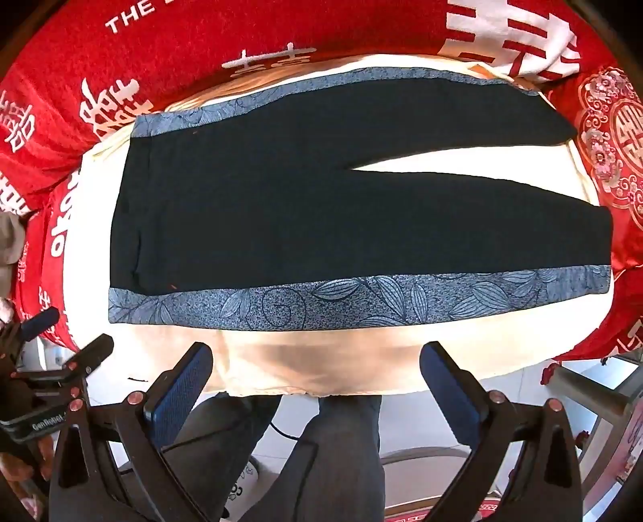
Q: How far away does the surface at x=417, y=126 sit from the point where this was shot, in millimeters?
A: 257mm
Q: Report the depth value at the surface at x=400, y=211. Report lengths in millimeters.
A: 254mm
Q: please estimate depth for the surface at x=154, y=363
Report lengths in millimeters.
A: 312mm
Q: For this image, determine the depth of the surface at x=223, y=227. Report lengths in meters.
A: 0.289m
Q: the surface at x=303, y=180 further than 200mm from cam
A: Yes
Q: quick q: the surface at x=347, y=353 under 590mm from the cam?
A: Yes
